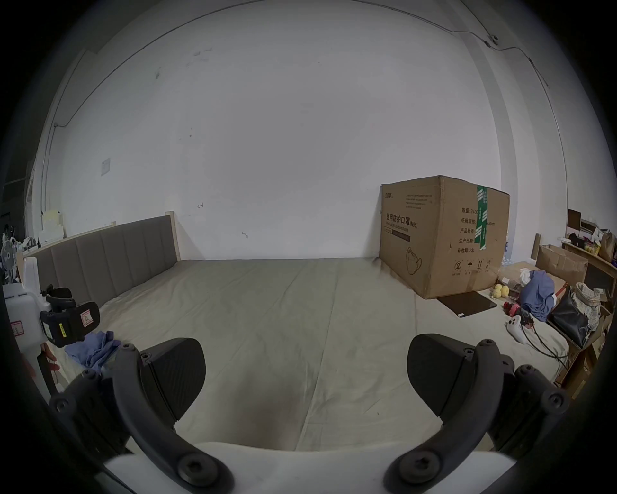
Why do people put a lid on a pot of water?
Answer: A lid traps heat, so the water boils faster.
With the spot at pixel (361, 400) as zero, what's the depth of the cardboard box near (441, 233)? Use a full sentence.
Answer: From the viewpoint, the cardboard box near (441, 233) is farther than the spot at pixel (361, 400) by approximately 11.7 inches.
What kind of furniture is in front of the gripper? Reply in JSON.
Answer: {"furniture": "bed"}
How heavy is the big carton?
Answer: Can't tell from the photo.
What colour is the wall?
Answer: The wall is white.
